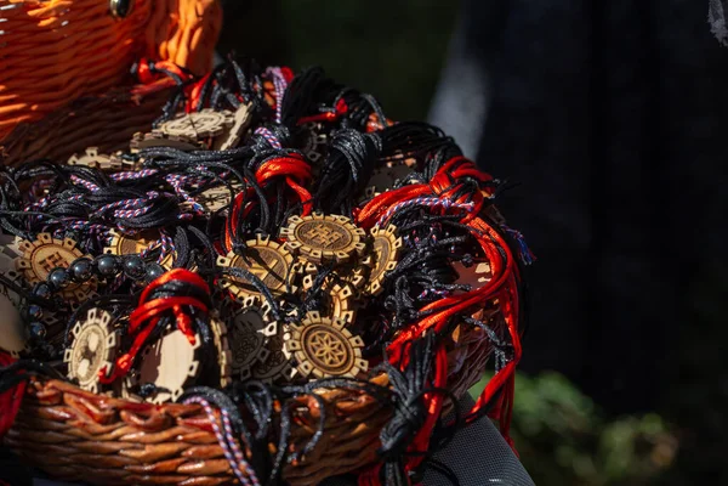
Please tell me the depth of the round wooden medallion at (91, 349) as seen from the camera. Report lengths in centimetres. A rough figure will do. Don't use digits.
fifty-eight centimetres

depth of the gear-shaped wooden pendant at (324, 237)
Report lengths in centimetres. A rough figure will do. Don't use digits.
sixty-five centimetres

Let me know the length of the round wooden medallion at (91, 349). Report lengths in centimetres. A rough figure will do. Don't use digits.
four centimetres

